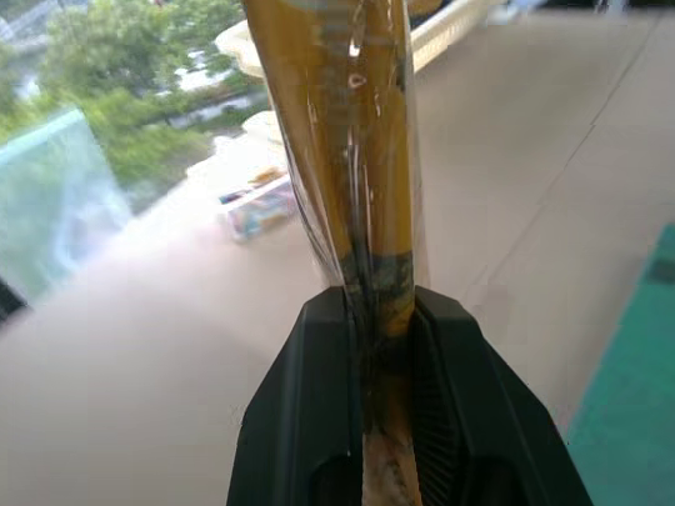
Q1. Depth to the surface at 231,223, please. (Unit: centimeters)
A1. Around 47.1 centimeters.

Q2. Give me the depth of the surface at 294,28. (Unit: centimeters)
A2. Around 6.7 centimeters.

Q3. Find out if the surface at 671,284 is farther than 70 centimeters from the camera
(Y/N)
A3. N.

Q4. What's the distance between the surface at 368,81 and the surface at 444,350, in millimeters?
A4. Around 39 millimeters.

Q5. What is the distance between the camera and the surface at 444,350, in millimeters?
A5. Around 71 millimeters.

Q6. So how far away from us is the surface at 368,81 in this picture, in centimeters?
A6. Around 6.8 centimeters.

